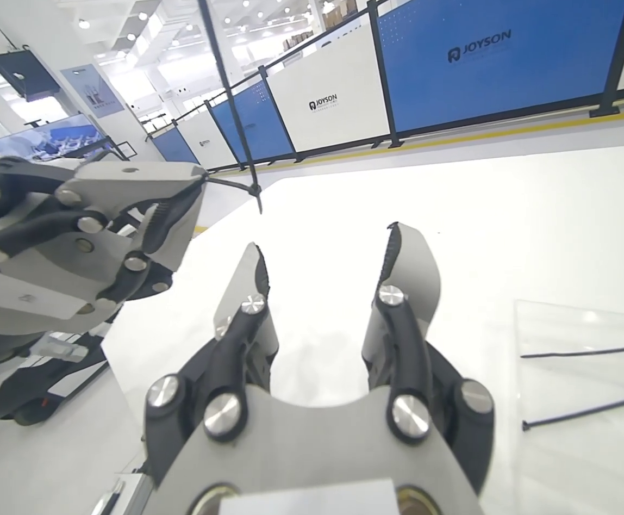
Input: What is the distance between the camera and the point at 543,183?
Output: The point at 543,183 is at a depth of 29.3 cm.
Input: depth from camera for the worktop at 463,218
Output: Measured from the camera, the worktop at 463,218 is 31.0 cm away.
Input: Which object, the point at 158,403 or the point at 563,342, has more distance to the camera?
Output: Comparing the point at 158,403 with the point at 563,342, the object at greater depth is the point at 563,342.
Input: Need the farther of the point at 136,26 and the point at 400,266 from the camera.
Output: Out of the point at 136,26 and the point at 400,266, the one further from the camera is the point at 136,26.
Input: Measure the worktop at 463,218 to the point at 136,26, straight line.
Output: A string stretched from the worktop at 463,218 to the point at 136,26 would measure 592.9 cm.
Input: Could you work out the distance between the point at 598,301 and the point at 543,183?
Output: Measured in 3D, the distance from the point at 598,301 to the point at 543,183 is 20.1 cm.
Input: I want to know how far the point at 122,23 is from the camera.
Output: The estimated depth of the point at 122,23 from the camera is 375.9 cm.
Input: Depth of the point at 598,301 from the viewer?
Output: The z-distance from the camera to the point at 598,301 is 17.5 cm.
